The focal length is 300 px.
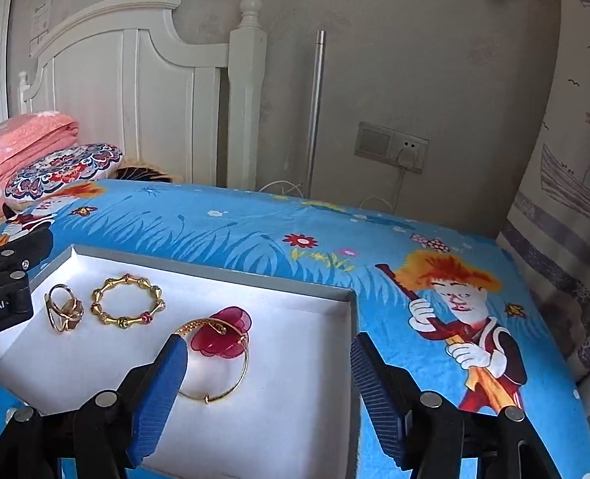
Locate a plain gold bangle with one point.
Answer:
(224, 369)

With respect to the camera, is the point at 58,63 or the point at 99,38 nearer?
the point at 99,38

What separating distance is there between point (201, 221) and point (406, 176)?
535 mm

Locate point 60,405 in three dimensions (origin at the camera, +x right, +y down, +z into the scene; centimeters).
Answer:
(-16.2, 11.3, 14.0)

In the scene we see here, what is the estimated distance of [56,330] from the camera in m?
0.194

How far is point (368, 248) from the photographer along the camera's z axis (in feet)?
1.225

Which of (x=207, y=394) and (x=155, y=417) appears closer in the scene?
(x=155, y=417)

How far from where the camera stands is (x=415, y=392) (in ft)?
0.248

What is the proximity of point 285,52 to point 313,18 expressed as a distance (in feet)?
0.394

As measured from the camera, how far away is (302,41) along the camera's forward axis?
0.650 meters

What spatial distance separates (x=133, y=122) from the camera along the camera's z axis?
865 millimetres

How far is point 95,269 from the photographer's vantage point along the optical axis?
25.8 centimetres

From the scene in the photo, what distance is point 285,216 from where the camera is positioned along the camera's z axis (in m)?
0.420

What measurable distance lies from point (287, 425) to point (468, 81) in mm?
754

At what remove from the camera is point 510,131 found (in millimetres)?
563

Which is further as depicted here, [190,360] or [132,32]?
[132,32]

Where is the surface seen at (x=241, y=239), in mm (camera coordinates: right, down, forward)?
(-64, 0, 358)

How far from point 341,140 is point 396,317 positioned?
565 millimetres
